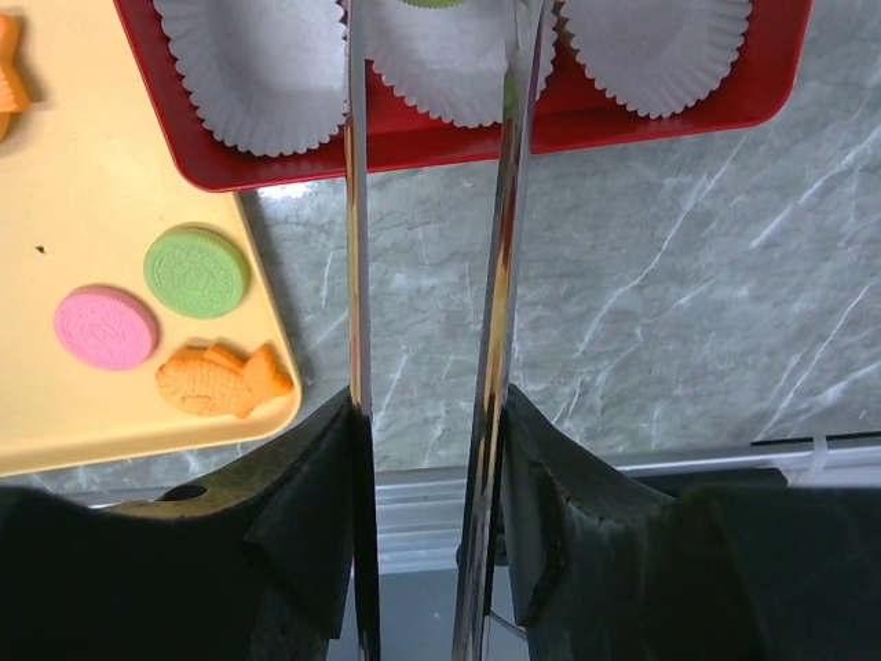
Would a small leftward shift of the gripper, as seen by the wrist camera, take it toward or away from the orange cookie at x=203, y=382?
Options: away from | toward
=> toward
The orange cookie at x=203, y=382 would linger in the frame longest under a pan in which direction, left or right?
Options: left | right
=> left
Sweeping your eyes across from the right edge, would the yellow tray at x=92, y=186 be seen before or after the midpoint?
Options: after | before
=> after
